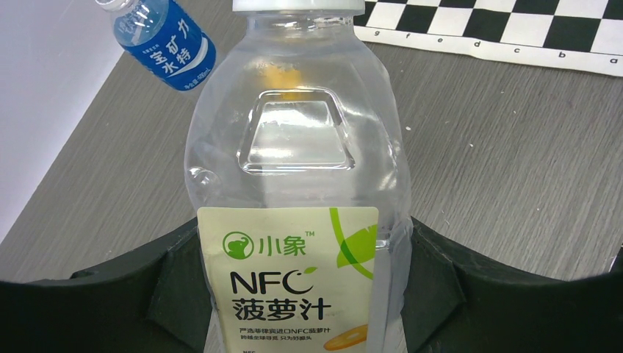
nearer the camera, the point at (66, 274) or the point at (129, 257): The point at (129, 257)
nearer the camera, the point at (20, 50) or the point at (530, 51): The point at (530, 51)
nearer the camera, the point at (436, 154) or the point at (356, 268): The point at (356, 268)
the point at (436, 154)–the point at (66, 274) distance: 51.1cm
